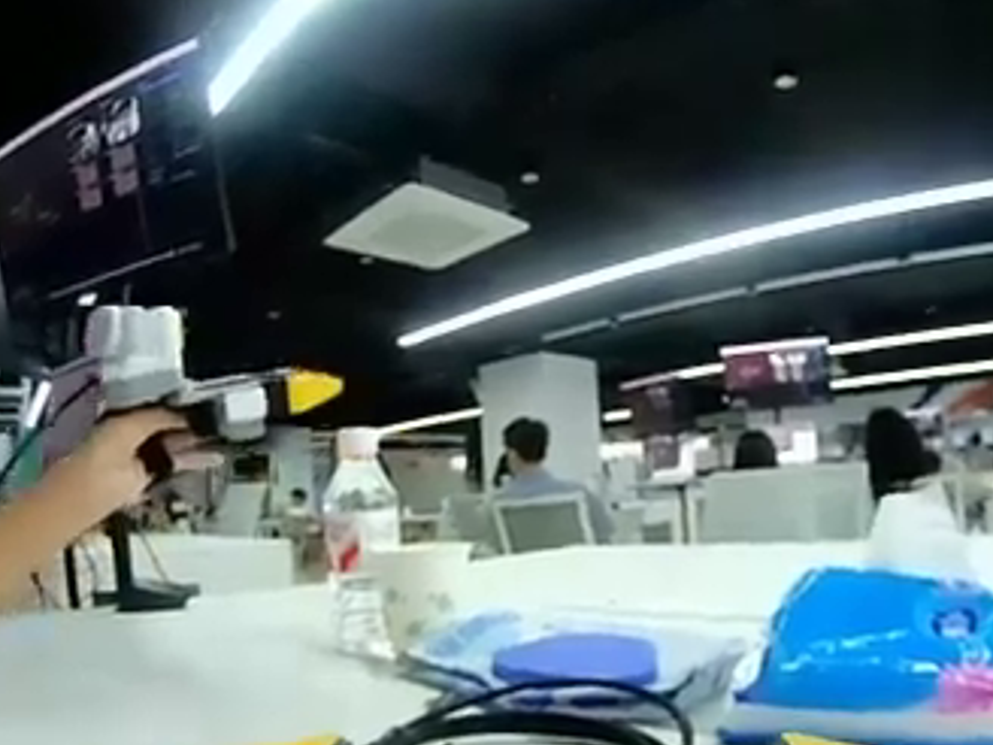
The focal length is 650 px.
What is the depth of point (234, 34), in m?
2.081
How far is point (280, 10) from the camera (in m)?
1.801
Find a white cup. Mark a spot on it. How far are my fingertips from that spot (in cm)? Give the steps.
Where the fingertips would meet: at (601, 723), depth ≈ 12.8 cm
White cup: at (419, 573), depth ≈ 43.5 cm
Ahead = object depth - fingertip depth = 43.5 - 12.8 = 30.7 cm
Right of the fingertips ≈ -10.1 cm
Down from the fingertips ≈ 2.3 cm
Total distance = √(ahead² + right² + down²) = √(30.7² + (-10.1)² + 2.3²) = 32.4 cm
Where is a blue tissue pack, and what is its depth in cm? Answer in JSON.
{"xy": [891, 661], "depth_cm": 22.1}
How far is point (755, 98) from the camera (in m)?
3.032
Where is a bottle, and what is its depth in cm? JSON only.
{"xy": [358, 504], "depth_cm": 48.7}
